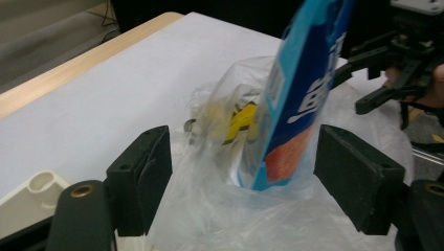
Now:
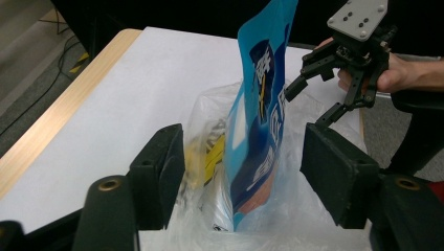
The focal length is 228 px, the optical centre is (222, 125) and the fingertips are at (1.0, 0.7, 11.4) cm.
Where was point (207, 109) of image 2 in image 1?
[241, 76]
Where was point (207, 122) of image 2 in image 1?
[239, 86]
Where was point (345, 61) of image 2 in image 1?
[400, 51]
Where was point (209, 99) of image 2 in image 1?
[245, 68]
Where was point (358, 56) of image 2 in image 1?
[417, 45]
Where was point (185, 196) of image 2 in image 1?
[203, 143]
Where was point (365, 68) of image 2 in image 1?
[424, 58]
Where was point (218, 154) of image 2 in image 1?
[244, 118]
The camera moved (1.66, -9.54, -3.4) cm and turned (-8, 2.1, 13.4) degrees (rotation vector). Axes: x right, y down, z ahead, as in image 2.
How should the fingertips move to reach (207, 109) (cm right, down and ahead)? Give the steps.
Same point in image 1: (241, 76)
Lens distortion: small
Without the rotation = (241, 76) rotated by (8, -2.1, -13.4) degrees = (217, 40)
Parallax in y = 40 - 109 = -69 px
Pixels from centre = 40 - 125 = -85 px
Depth = (focal length · move down - pixels from centre · move ahead) / parallax = (228 · (-9.54) - (-85) · (-3.4)) / (-69) = (-2175.12 - 289) / (-69) = -2464.12 / (-69) = 35.7 cm
Right of the camera = (x - centre x) · depth / focal length = (207 - 222) · 35.7 / 228 = -2.3 cm
Down from the camera = (y - centre y) · depth / focal length = (109 - 125) · 35.7 / 228 = -2.5 cm
Offset = (right, down, depth) - fingertips = (-2.3, -2.5, 35.7) - (1.0, 0.7, 11.4) = (-3.3, -3.2, 24.3) cm
Between the fingers? no
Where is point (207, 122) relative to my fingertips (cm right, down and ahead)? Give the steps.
Same point in image 1: (239, 86)
Lens distortion: small
Without the rotation = (239, 86) rotated by (8, -2.1, -13.4) degrees = (218, 51)
Parallax in y = 51 - 122 = -71 px
Pixels from centre = 51 - 125 = -74 px
Depth = (focal length · move down - pixels from centre · move ahead) / parallax = (228 · (-9.54) - (-74) · (-3.4)) / (-71) = (-2175.12 - 251.6) / (-71) = -2426.72 / (-71) = 34.2 cm
Right of the camera = (x - centre x) · depth / focal length = (207 - 222) · 34.2 / 228 = -2.2 cm
Down from the camera = (y - centre y) · depth / focal length = (122 - 125) · 34.2 / 228 = -0.5 cm
Offset = (right, down, depth) - fingertips = (-2.2, -0.5, 34.2) - (1.0, 0.7, 11.4) = (-3.2, -1.2, 22.8) cm
Between the fingers? no
